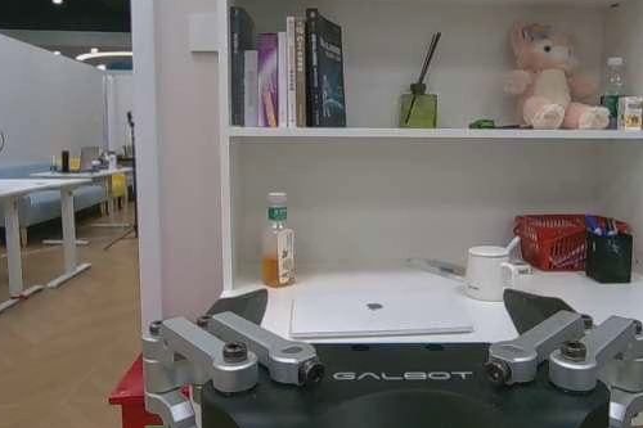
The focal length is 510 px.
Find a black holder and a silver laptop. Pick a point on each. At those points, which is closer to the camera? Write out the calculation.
Black holder: at (608, 265), depth: about 113.5 cm
Silver laptop: at (363, 314), depth: about 90.9 cm
Compare the depths: 90.9 < 113.5
Closer to the camera: silver laptop
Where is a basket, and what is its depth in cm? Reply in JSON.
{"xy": [554, 239], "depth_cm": 121.4}
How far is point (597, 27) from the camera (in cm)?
135.6
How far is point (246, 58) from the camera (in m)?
1.108
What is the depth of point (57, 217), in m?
5.519
